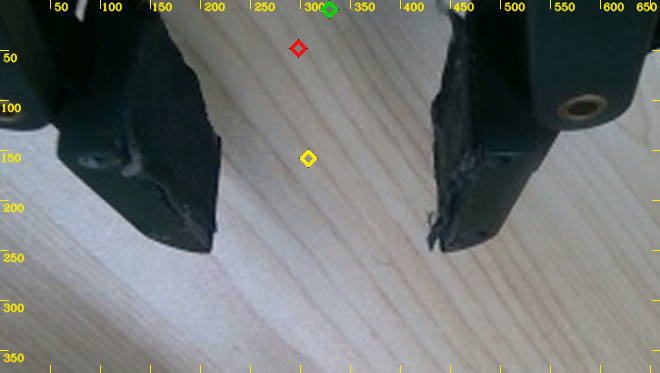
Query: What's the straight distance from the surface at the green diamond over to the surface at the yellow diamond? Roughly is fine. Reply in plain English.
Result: Going straight from the surface at the green diamond to the surface at the yellow diamond covers 35 mm.
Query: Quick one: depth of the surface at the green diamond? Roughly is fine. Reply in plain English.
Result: The range from the camera to the surface at the green diamond is 137 mm.
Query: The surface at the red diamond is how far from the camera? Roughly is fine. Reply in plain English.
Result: The surface at the red diamond sits 137 mm from the camera.
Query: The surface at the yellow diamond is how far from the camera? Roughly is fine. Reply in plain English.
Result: Looking through the camera, the surface at the yellow diamond is about 142 mm away.
